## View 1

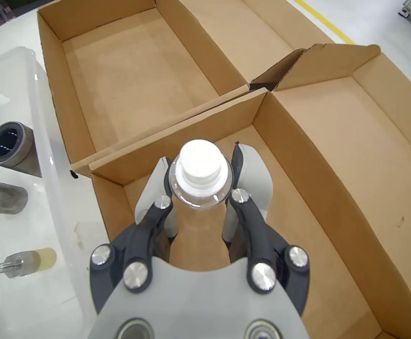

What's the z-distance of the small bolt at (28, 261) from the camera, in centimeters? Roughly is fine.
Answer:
The small bolt at (28, 261) sits about 17 cm away.
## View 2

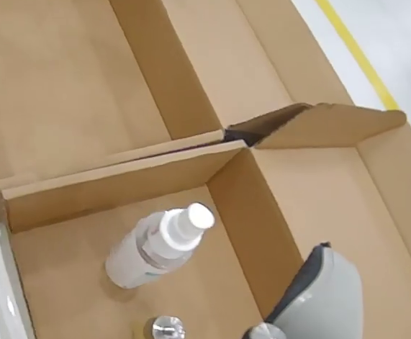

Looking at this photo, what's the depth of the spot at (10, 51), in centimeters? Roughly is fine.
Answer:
The depth is 33 cm.
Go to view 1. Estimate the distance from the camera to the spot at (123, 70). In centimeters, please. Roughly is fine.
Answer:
Looks like 27 cm.
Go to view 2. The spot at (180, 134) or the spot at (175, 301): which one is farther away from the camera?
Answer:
The spot at (180, 134) is the farther one.
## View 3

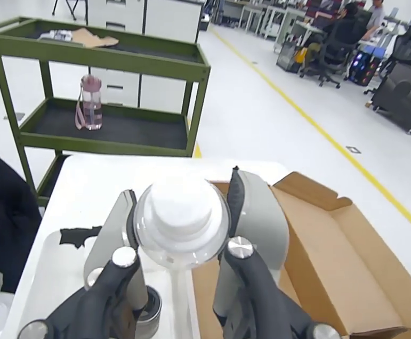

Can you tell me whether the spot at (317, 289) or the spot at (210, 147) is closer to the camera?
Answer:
It looks like the spot at (317, 289) is nearer.
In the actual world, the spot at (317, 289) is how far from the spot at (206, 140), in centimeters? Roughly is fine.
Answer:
It's about 161 cm.
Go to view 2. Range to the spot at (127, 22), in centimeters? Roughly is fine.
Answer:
Maybe 40 cm.
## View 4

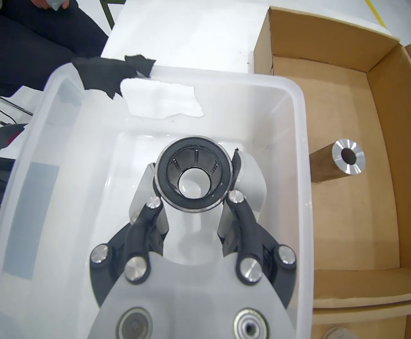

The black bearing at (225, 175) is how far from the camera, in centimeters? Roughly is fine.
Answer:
It's 10 cm away.
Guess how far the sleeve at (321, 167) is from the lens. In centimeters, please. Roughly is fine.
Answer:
16 cm.
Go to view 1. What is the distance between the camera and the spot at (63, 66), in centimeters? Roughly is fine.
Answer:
Somewhere near 26 cm.
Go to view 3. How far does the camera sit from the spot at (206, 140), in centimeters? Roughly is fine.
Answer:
193 cm, roughly.
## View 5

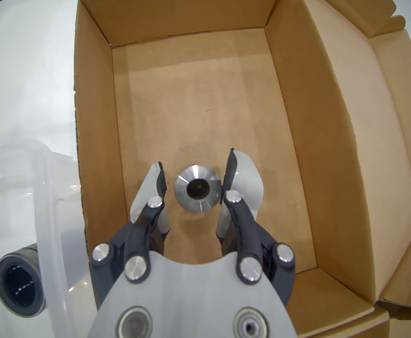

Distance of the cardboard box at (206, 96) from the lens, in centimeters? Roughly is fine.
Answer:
That's 18 cm.
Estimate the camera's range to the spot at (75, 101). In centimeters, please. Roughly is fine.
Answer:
Roughly 11 cm.
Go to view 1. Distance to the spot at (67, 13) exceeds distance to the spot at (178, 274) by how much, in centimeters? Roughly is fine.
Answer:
By about 20 cm.
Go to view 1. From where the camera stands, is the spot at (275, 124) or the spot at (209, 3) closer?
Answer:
It's the spot at (275, 124).
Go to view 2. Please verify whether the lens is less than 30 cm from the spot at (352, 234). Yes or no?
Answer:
no
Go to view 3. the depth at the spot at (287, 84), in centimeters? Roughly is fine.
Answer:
Close to 341 cm.
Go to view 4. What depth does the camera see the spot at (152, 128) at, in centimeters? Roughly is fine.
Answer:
Maybe 20 cm.
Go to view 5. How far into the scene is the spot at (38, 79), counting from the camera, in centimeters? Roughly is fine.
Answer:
19 cm or so.
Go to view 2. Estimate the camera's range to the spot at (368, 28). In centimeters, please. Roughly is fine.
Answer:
Close to 195 cm.
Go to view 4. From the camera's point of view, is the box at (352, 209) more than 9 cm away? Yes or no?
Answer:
yes
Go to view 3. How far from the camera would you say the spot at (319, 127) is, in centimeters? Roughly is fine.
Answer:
Estimated at 249 cm.
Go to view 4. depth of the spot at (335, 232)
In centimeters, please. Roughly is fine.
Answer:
Depth: 17 cm.
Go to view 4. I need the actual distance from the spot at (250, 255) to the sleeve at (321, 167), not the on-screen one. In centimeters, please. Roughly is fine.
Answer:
I'd say 15 cm.
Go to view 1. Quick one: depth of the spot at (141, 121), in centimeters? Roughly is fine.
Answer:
Approximately 25 cm.
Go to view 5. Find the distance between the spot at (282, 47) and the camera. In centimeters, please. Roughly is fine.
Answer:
Estimated at 17 cm.
